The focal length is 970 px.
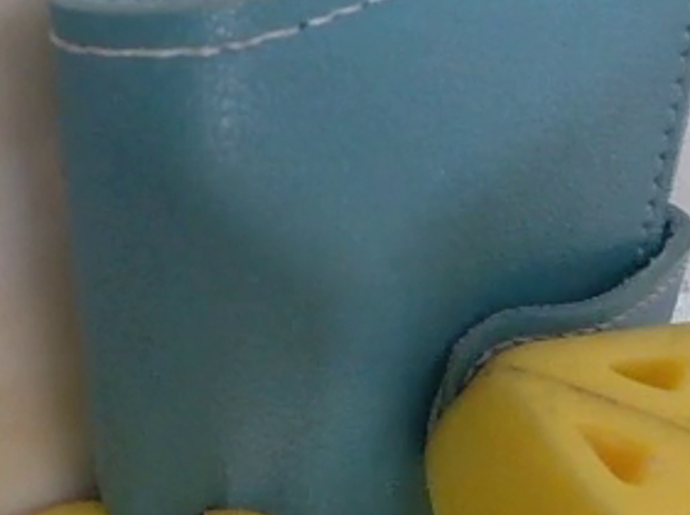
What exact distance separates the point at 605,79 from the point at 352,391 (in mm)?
40

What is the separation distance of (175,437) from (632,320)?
5.9 cm

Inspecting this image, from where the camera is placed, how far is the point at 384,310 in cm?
9.0

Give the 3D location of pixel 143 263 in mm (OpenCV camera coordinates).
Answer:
(-15, 0, 71)

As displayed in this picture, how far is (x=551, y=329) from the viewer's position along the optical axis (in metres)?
0.107

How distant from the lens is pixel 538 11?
89 millimetres

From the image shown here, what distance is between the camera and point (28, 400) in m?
0.081

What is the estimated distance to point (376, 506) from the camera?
4.08 inches

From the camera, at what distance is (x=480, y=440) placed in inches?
3.69

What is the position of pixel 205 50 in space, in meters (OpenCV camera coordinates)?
(-0.009, -0.014, 0.064)

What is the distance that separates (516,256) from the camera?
10.2cm

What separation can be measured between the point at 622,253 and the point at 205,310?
0.197 ft

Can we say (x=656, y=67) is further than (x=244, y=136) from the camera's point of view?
Yes

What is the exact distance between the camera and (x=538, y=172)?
99 mm

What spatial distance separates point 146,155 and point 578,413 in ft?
0.144

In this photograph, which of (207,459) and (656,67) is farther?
(656,67)
